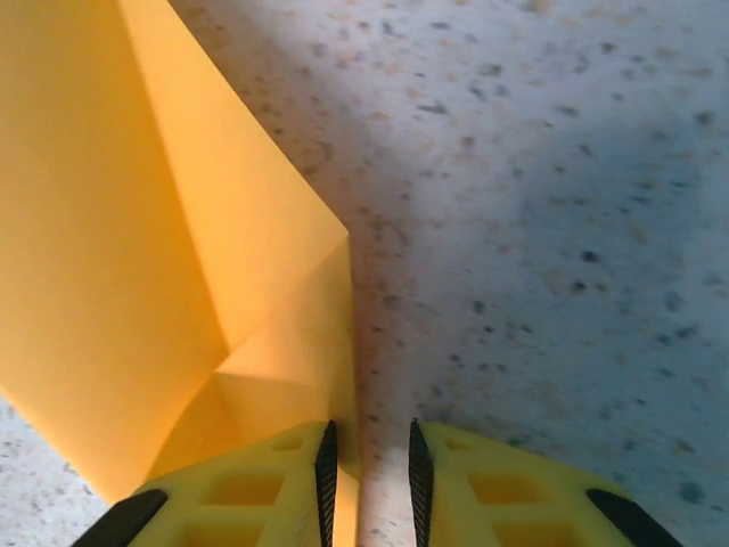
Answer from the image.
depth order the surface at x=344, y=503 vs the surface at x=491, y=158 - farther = The surface at x=344, y=503.
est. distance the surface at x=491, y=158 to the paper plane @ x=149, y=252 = 8.1 centimeters.
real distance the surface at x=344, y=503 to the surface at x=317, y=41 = 10.3 centimeters.
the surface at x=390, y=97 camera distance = 8.5 centimeters.
